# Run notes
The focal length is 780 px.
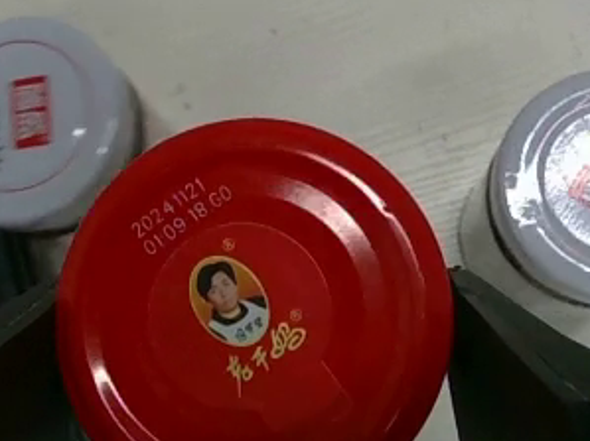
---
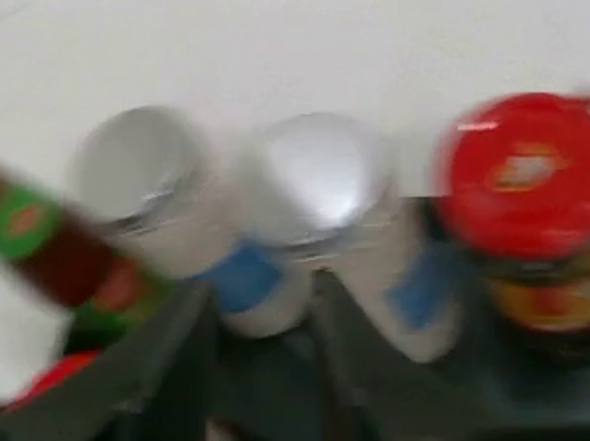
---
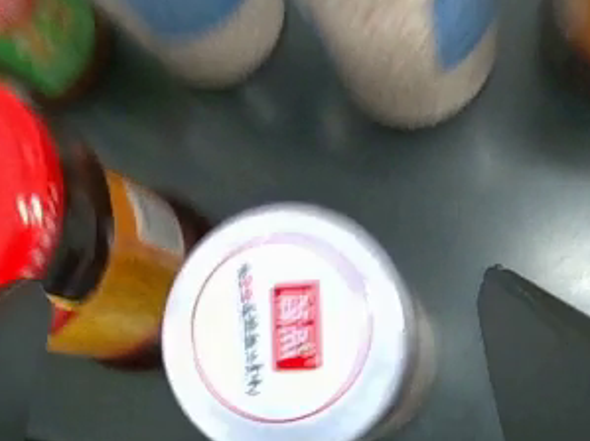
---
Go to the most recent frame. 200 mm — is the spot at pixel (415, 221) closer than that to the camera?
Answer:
nope
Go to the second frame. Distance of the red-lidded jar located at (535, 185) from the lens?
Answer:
269 mm
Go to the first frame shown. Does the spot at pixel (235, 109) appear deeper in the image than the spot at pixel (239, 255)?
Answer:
yep
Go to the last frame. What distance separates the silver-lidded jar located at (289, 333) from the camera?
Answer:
186 mm
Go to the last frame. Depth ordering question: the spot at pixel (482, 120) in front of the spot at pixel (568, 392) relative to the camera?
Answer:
nope
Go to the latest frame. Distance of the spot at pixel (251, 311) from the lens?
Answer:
190 mm
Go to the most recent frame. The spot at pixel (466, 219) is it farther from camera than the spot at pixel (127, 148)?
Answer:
nope
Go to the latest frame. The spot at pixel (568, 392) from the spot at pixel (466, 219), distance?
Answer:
180 mm
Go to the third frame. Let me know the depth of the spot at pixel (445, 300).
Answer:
275 mm
